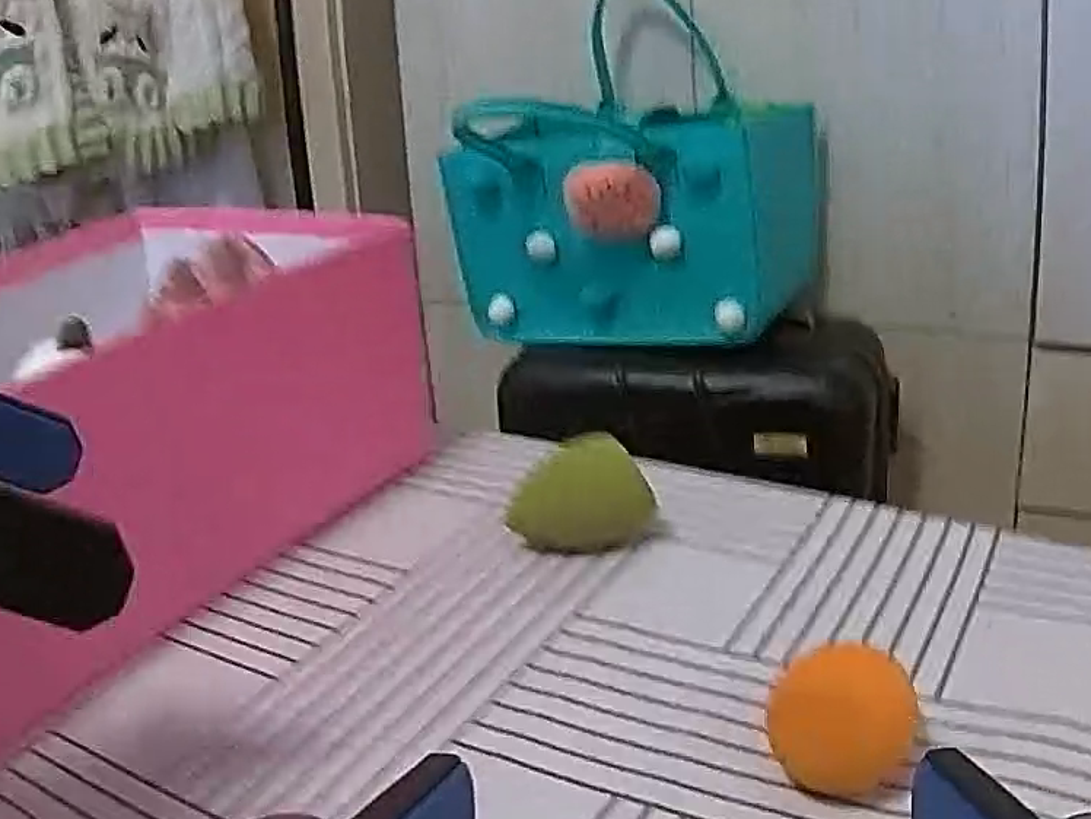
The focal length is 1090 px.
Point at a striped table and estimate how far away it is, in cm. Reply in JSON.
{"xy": [1062, 686], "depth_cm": 33.2}
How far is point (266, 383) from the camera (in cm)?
38.9
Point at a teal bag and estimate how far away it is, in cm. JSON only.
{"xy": [633, 234], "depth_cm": 94.2}
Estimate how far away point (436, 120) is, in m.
1.156
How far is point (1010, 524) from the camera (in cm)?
117.6
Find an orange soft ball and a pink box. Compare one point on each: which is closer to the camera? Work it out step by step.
Orange soft ball: pixel (842, 717), depth ~ 28.1 cm
Pink box: pixel (231, 453), depth ~ 37.9 cm
Comparison: 28.1 < 37.9
Closer: orange soft ball
